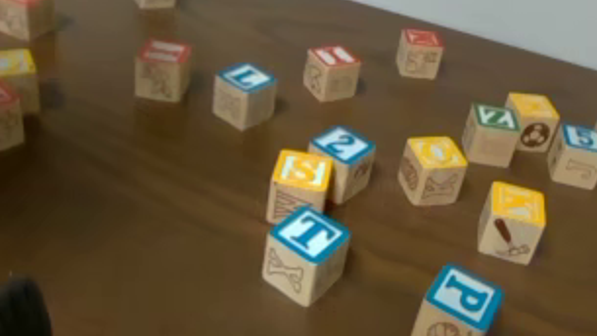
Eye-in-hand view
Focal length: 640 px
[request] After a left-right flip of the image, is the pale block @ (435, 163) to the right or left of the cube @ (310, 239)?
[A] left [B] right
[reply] A
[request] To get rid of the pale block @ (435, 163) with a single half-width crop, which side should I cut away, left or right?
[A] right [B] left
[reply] A
